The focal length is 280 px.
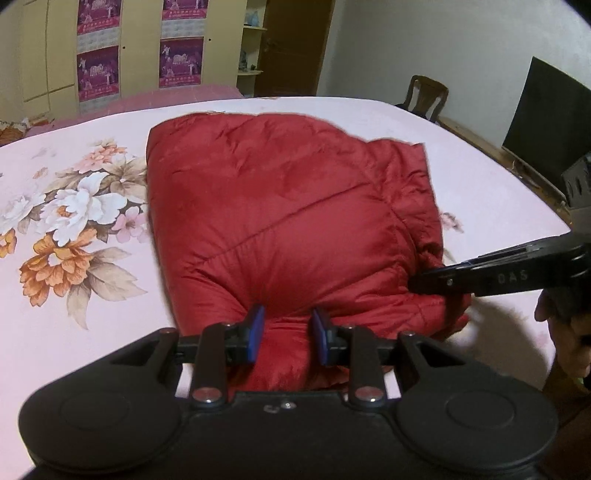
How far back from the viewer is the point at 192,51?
1.86 meters

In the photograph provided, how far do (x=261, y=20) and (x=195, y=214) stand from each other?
3.14 meters

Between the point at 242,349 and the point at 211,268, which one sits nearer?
the point at 242,349

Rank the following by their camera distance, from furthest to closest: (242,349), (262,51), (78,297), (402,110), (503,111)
1. (262,51)
2. (503,111)
3. (402,110)
4. (78,297)
5. (242,349)

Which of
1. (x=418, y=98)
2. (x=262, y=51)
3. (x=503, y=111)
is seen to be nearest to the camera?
(x=503, y=111)

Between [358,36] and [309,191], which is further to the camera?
[358,36]

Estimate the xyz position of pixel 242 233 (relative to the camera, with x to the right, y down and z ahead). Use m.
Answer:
(-0.024, -0.009, 0.137)

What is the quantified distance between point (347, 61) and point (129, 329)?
3370 millimetres

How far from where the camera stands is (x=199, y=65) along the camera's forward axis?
77.93 inches

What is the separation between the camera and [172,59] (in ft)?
5.99

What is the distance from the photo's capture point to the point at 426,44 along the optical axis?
1677mm

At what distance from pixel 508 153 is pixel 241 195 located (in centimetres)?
220.8

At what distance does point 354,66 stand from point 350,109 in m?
2.56

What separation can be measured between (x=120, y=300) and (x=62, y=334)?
2.07 inches

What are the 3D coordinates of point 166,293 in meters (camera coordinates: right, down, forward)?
(-0.086, 0.030, 0.179)

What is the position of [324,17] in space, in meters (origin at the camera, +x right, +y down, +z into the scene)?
(0.417, -2.759, 2.352)

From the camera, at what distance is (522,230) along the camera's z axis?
0.33 m

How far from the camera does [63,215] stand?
23.8 centimetres

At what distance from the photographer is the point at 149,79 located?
6.052 feet

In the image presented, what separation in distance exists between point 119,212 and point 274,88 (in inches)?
125.83

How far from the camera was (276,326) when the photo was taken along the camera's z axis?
137mm

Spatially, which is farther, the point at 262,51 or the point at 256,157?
the point at 262,51

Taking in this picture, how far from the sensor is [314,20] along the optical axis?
7.695 ft
